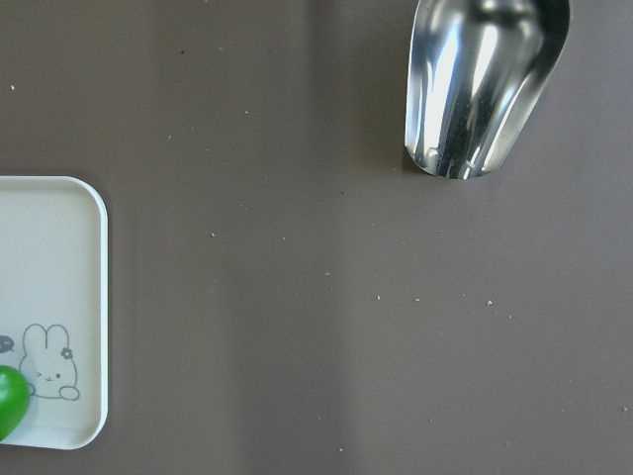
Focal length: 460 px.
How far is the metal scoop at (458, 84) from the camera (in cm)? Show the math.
True span ≈ 8.9 cm
Opposite edges: (406, 80), (543, 92)
Apparent span = √((543 − 406)² + (92 − 80)²) = 138 px
Depth = focal length × true span ÷ apparent span = 460 × 8.9 ÷ 138 = 29.7 cm
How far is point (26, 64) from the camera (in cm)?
37.6
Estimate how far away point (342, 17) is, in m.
0.343
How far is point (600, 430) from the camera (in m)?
0.330
